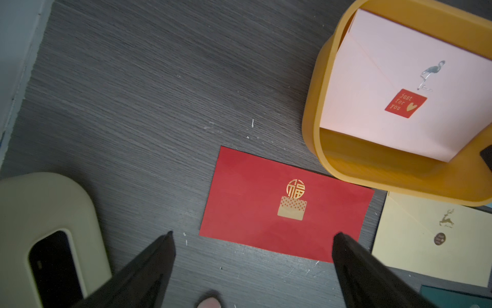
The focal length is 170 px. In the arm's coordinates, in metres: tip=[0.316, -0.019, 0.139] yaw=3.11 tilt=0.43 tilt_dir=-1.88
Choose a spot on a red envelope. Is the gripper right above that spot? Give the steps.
Red envelope: at (239, 191)
Where the gripper would land: (237, 185)
Offset right in the image ~ 0.002 m
Offset up in the image ~ -0.008 m
Image right, in the arm's axes = (cos(yaw), sin(yaw)) = (cos(3.11), sin(3.11)) = (-1.000, 0.032)
Image up, in the arm's axes = (-sin(yaw), cos(yaw)) = (-0.032, -1.000)
Move = offset right * image right + offset up * image up = 0.002 * (-1.000, 0.032) + (-0.008) * (-0.032, -1.000) = (-0.002, 0.008) m
Goal = tip + move = (0.316, -0.019) + (-0.002, 0.008) = (0.314, -0.011) m
Length of the move = sqrt((-0.002)**2 + 0.008**2) = 0.008 m
Lined up (within 0.02 m)? 0.008 < 0.02, so yes
